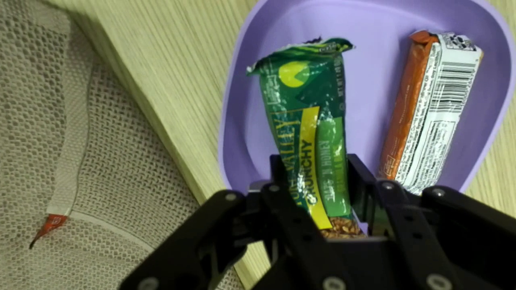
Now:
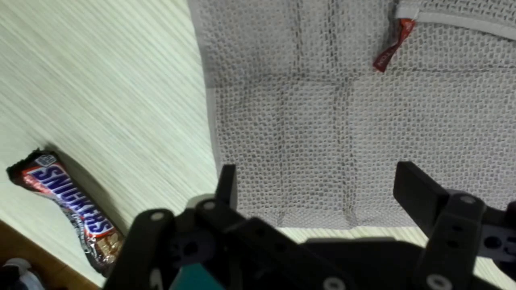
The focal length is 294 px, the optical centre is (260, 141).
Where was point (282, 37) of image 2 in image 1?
out of view
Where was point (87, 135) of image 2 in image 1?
out of view
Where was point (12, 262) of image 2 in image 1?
out of view
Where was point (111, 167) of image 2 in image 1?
out of view
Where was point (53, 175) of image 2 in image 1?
out of view
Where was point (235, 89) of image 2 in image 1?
out of view
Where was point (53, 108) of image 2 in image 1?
out of view
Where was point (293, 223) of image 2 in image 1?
out of view
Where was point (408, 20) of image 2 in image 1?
[58, 215]
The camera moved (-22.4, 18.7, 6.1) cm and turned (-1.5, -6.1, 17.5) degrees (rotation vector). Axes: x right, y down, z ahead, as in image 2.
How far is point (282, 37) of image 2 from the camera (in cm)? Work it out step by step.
In image 1: out of view, so can't triangulate
Depth: about 21.5 cm
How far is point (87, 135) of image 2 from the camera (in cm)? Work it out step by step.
In image 1: out of view, so can't triangulate
Depth: about 24.7 cm
